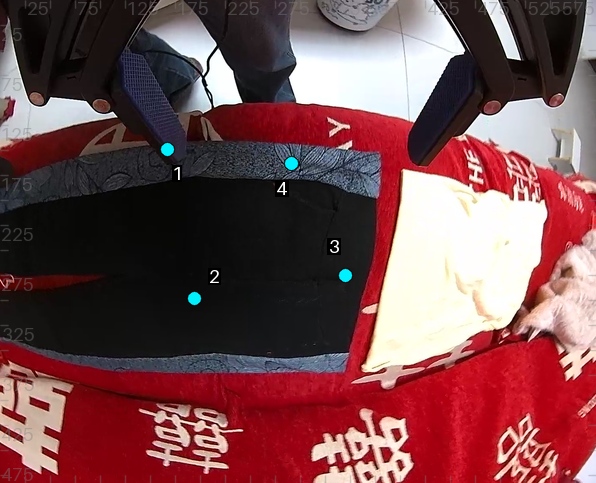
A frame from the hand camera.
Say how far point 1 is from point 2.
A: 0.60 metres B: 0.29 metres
B
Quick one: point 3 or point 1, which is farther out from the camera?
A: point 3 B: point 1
A
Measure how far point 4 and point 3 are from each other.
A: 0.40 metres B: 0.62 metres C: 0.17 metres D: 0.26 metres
C
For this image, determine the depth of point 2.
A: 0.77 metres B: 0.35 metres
B
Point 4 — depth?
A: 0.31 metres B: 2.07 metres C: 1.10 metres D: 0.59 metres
A
